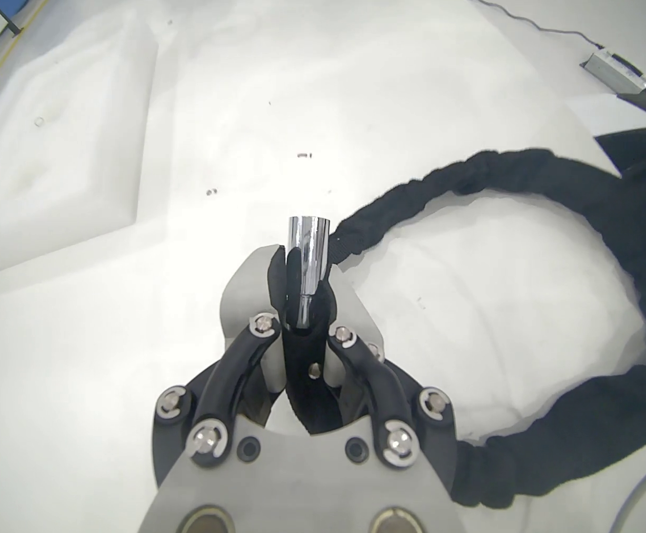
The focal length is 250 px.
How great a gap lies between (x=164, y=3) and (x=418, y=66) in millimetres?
444

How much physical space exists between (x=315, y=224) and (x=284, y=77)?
8.29 inches

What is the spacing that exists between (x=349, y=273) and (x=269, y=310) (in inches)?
3.05

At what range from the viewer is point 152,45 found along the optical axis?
0.289 meters

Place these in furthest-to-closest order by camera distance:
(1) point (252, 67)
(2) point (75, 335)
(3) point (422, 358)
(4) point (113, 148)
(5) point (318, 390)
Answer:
1. (1) point (252, 67)
2. (4) point (113, 148)
3. (2) point (75, 335)
4. (3) point (422, 358)
5. (5) point (318, 390)

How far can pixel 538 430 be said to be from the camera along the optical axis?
0.371 feet

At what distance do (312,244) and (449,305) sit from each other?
3.47 inches

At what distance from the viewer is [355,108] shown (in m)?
0.212

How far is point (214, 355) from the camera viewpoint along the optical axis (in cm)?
14.8

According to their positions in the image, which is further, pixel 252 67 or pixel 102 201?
pixel 252 67

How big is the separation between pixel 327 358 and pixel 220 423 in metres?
0.040

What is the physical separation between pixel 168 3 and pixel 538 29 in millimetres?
511

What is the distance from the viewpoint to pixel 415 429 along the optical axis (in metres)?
0.068

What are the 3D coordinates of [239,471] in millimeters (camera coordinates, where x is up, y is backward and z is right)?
(-45, -52, -18)

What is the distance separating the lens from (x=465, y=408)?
4.91 inches

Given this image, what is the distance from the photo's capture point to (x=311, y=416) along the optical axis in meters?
0.105

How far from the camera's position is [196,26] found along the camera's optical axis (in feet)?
1.017

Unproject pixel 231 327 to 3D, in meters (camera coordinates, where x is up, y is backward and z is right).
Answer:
(-0.023, -0.091, -0.034)

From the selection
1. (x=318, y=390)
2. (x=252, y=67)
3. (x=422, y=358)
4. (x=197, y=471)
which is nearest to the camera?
(x=197, y=471)

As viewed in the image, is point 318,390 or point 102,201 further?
point 102,201

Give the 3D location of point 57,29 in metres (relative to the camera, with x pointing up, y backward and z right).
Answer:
(0.497, -0.421, -0.549)

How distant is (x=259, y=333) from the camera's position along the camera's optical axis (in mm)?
81
